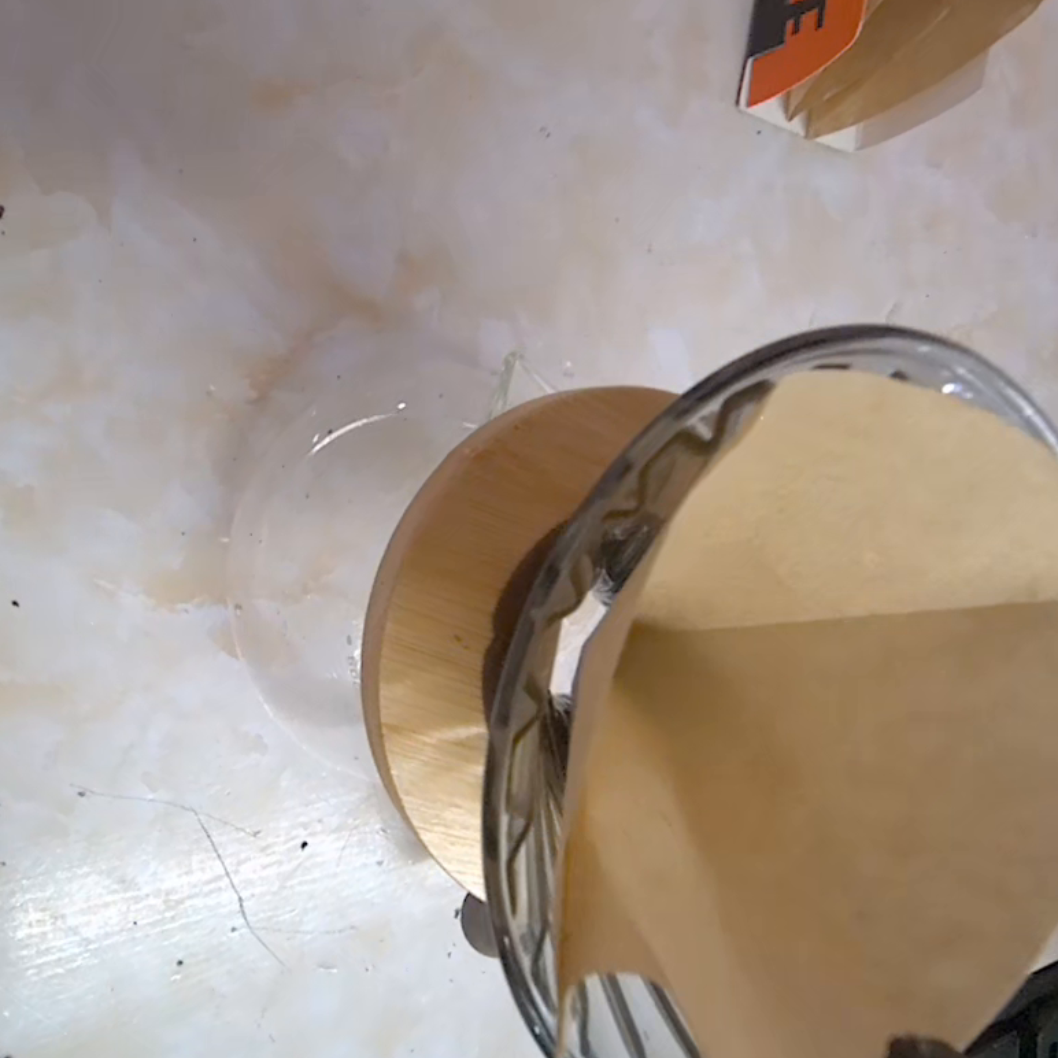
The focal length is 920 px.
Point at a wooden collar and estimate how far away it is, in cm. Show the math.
Position in the image: (446, 626)
Endpoints: (398, 810), (561, 392)
Size in the image = sqrt((561 - 398)^2 + (810 - 392)^2) = 449 px
Actual size ≈ 7.7 cm
Distance from the camera = focal length * actual size / size in the image = 920 * 7.7 / 449 = 15.8 cm
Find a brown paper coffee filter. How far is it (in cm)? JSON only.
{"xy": [844, 739], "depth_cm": 16.2}
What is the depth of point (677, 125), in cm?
30.5
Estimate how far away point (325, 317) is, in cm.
27.1
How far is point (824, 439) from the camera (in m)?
0.126
